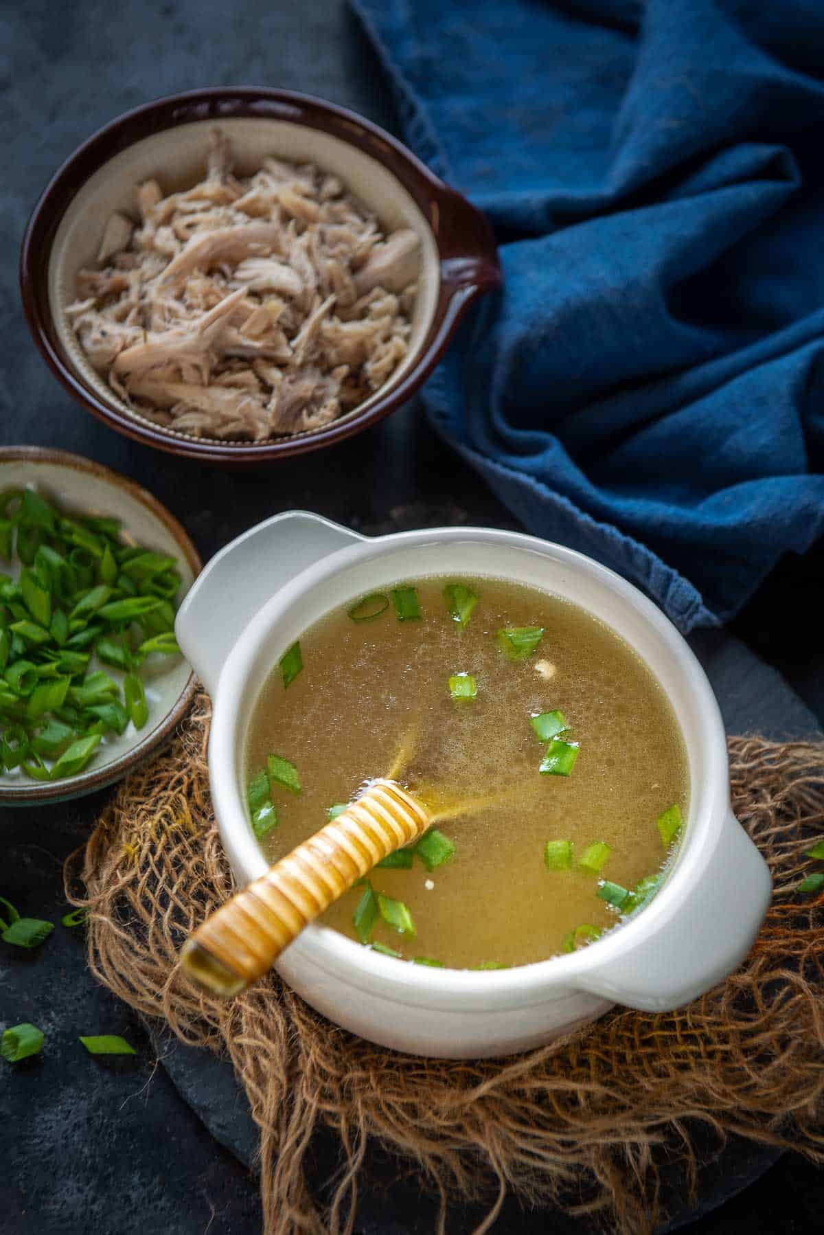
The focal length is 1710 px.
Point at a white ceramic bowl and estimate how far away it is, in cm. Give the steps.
Pixel: (513, 996)
Opposite edges: (236, 542), (676, 1002)
Size in the image = sqrt((676 - 236)^2 + (1002 - 542)^2) = 637 px
Physical size ≈ 16.1 cm
Distance = focal length * physical size / size in the image = 1710 * 16.1 / 637 = 43.2 cm
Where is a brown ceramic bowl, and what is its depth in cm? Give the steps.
Pixel: (183, 165)
Opposite edges: (24, 240), (491, 236)
Size in the image = sqrt((491 - 24)^2 + (240 - 236)^2) = 467 px
Physical size ≈ 15.8 cm
Distance = focal length * physical size / size in the image = 1710 * 15.8 / 467 = 57.9 cm
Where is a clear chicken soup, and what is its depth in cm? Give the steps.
Pixel: (479, 764)
Opposite edges: (272, 674), (669, 856)
Size in the image = sqrt((669 - 272)^2 + (856 - 674)^2) = 437 px
Physical size ≈ 11.6 cm
Distance = focal length * physical size / size in the image = 1710 * 11.6 / 437 = 45.4 cm
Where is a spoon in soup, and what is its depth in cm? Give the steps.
Pixel: (301, 889)
Opposite edges: (193, 978), (410, 795)
Size in the image = sqrt((410 - 193)^2 + (978 - 795)^2) = 284 px
Physical size ≈ 6.6 cm
Distance = focal length * physical size / size in the image = 1710 * 6.6 / 284 = 39.7 cm
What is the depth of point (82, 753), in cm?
52.1
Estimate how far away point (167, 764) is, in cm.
52.0
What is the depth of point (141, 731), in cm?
53.4
